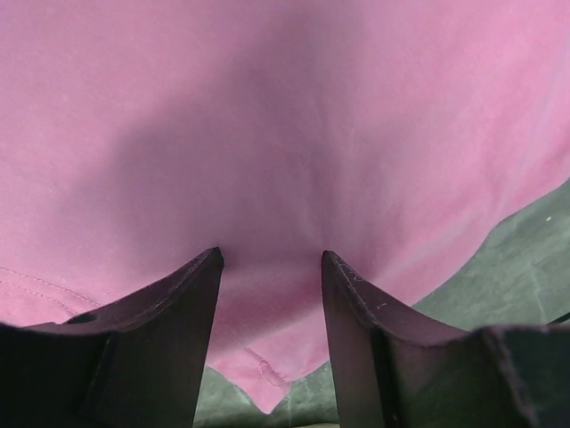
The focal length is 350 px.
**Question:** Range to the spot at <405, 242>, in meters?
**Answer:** 0.157 m

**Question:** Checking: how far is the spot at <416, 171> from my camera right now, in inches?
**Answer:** 5.7 in

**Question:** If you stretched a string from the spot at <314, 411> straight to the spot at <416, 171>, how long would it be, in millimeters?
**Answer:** 163 mm

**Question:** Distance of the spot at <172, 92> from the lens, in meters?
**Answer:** 0.117 m

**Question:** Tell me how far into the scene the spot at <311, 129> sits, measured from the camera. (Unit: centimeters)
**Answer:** 13.0 cm

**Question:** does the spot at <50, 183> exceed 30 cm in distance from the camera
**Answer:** no

